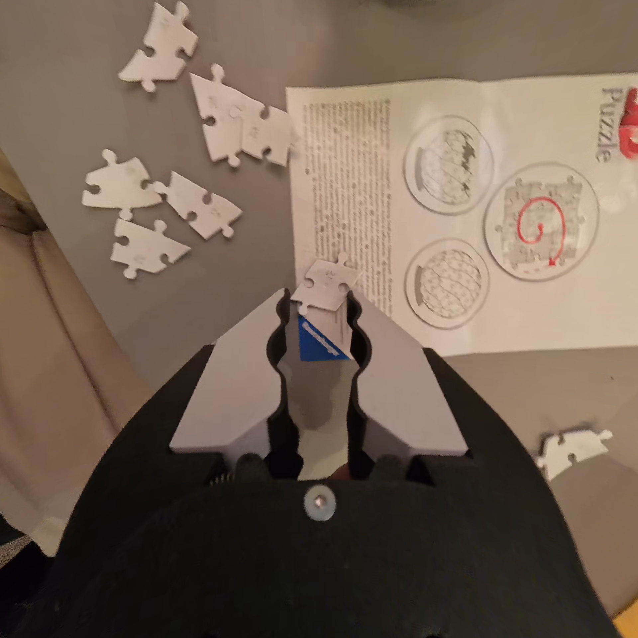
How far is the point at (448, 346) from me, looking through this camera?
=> Roughly 161 millimetres from the viewpoint.
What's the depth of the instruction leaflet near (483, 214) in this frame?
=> The depth is 153 millimetres.
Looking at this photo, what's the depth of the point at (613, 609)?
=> I'd say 184 millimetres.
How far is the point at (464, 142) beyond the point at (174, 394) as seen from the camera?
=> I'd say 72 millimetres.
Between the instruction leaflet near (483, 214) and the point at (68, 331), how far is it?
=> Roughly 270 millimetres.
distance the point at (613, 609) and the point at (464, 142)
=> Roughly 323 millimetres.
